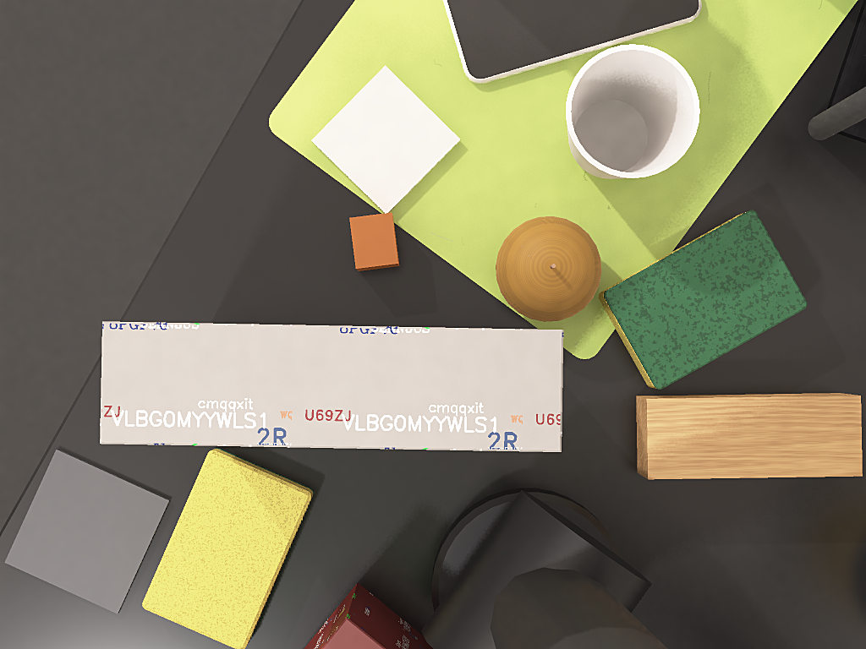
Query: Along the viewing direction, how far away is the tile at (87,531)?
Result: 37.8 inches
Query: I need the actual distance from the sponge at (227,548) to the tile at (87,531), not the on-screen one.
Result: 3.7 inches
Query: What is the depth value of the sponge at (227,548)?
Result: 37.0 inches
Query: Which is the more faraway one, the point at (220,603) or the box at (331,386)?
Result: the point at (220,603)
